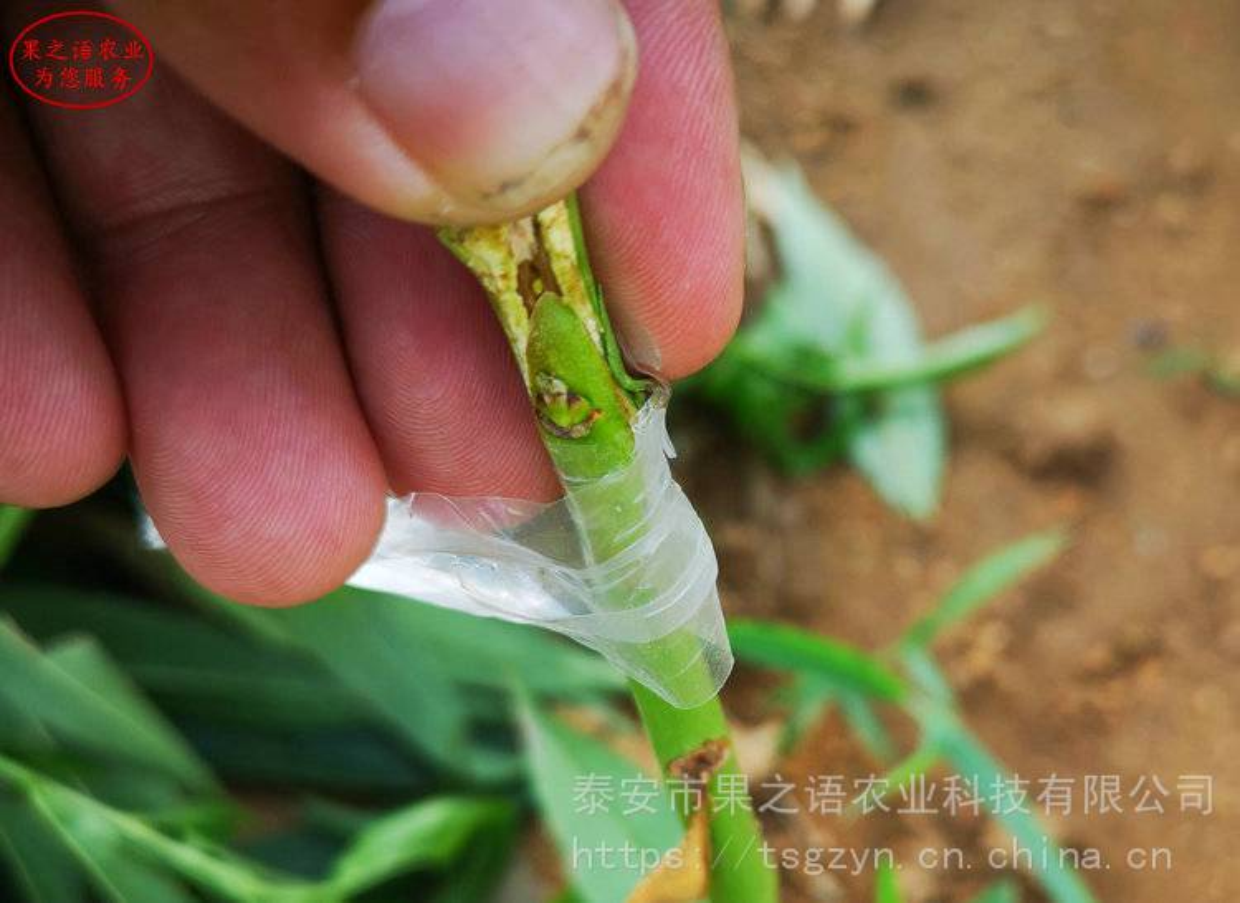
To pick up the clear plastic grafting tape, how wide is it across? Reply in plain English. That'd be about 21mm.
How far does the camera sit from the clear plastic grafting tape? Reply in plain English. Somewhere near 181mm.
Report the point-to-point distance between the grass blade near column 925, row 361 and the clear plastic grafting tape near column 577, row 568. Reply in plain English. Somewhere around 121mm.
